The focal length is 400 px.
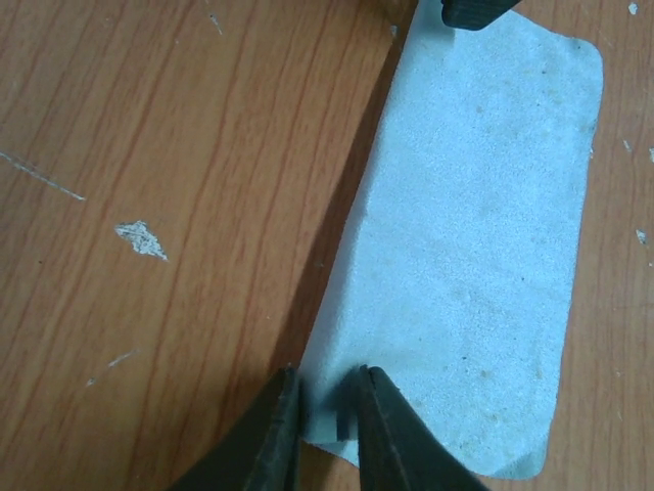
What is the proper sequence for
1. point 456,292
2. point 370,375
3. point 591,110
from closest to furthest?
point 370,375, point 456,292, point 591,110

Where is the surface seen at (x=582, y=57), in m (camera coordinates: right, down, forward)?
(0.089, -0.065, 0.136)

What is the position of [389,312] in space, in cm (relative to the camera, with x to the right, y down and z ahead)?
(1.7, 1.7, 10.4)

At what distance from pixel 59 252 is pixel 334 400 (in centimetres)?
7.3

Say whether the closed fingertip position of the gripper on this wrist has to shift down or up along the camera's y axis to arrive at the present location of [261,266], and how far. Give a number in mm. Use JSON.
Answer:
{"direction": "up", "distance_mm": 30}

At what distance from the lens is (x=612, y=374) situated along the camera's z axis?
0.120 meters

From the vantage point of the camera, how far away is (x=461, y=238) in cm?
11.4

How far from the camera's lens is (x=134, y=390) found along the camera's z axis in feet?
0.298

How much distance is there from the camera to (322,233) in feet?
0.350

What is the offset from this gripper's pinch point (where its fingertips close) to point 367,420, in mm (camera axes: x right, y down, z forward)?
(7, 0, -15)

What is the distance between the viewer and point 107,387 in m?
0.090

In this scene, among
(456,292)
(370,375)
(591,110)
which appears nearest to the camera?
(370,375)

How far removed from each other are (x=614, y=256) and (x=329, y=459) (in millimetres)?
108

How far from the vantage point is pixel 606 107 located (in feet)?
0.444

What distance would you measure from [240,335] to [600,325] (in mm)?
108

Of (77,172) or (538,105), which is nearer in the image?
(77,172)

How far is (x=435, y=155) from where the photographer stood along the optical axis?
11.6cm

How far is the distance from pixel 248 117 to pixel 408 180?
4.7cm

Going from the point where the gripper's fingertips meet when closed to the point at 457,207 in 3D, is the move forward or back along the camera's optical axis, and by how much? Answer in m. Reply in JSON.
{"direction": "forward", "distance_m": 0.021}

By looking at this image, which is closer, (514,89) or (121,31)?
(121,31)

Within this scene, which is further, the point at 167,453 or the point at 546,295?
the point at 546,295

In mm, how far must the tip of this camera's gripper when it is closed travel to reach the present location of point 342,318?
18

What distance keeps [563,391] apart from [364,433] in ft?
0.228

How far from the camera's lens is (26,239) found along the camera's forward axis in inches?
3.56

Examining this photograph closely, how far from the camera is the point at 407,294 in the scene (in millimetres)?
107

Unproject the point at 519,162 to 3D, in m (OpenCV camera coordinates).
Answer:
(0.061, -0.026, 0.123)

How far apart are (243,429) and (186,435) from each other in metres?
0.035
